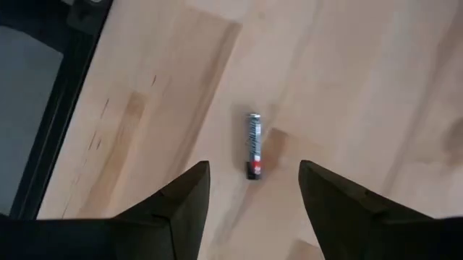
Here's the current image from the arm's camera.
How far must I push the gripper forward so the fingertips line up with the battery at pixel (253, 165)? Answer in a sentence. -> The along-axis distance from the fingertips to the battery at pixel (253, 165) works out to 42 millimeters.
